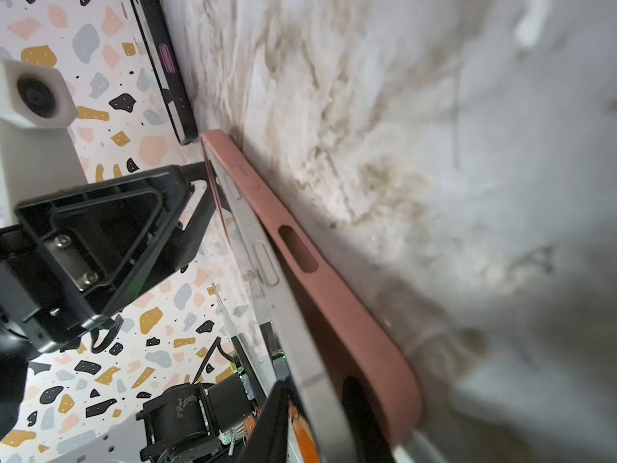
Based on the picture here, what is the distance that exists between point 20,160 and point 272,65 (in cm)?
16.9

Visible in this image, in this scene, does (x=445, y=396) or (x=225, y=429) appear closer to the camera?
(x=445, y=396)

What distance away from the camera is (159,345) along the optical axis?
695 millimetres

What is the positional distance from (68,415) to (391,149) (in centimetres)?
88.3

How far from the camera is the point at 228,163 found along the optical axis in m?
0.121

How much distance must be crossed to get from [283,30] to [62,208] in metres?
0.138

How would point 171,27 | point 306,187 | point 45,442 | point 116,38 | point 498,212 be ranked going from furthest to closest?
1. point 45,442
2. point 116,38
3. point 171,27
4. point 306,187
5. point 498,212

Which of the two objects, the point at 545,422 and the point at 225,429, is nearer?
the point at 545,422

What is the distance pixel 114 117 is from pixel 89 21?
152 millimetres

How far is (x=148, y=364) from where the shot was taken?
0.693 meters

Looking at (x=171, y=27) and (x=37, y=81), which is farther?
(x=171, y=27)

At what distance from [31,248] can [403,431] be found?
18.6cm

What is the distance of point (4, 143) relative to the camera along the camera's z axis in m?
0.157

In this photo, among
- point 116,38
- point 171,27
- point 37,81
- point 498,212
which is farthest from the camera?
point 116,38

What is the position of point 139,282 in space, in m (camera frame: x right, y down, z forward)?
(-0.089, 0.025, 0.155)

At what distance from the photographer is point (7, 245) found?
14.5 centimetres

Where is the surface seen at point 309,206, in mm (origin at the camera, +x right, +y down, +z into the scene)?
(0, -7, 90)

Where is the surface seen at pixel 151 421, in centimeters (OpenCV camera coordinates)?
(-20.3, 23.1, 37.7)

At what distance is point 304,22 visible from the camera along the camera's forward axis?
6.4 centimetres

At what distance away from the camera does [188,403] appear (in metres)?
0.399

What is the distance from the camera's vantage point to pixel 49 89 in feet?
0.561

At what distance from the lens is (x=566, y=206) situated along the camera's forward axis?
0.031m
